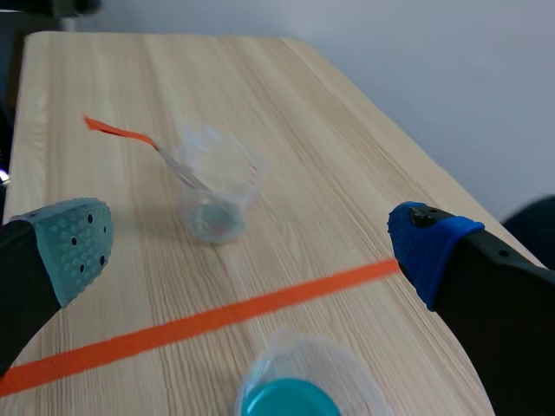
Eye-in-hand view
Comparing the point at (179, 289) and the blue cup at (290, 399), the more distant object is the point at (179, 289).
Comparing the point at (46, 307) and the point at (405, 186), the more distant object is the point at (405, 186).
Comparing the point at (345, 203) and the point at (221, 212), the more distant object is the point at (345, 203).
Comparing the point at (342, 380) and the point at (514, 273), the more distant object is the point at (342, 380).
From the blue cup at (290, 399) to the point at (514, 273) it is 216 mm.
The 3D distance between the point at (345, 203) and the point at (179, 289) comes to 238 mm.
